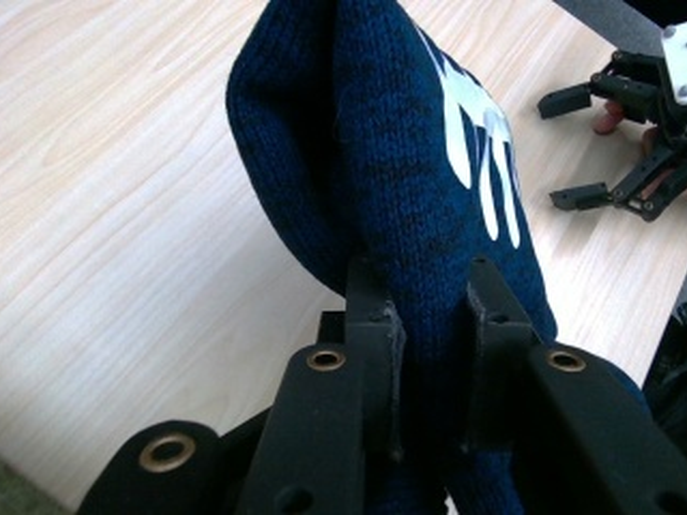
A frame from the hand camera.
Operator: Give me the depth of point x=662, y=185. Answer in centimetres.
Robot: 30.3cm
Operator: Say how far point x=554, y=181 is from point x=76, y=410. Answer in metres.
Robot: 0.368m
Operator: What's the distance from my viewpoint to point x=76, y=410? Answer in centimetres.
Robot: 26.8cm
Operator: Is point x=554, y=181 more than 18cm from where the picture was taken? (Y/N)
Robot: Y
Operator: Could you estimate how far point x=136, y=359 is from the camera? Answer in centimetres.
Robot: 28.1cm
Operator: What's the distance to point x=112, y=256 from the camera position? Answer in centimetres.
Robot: 29.7cm
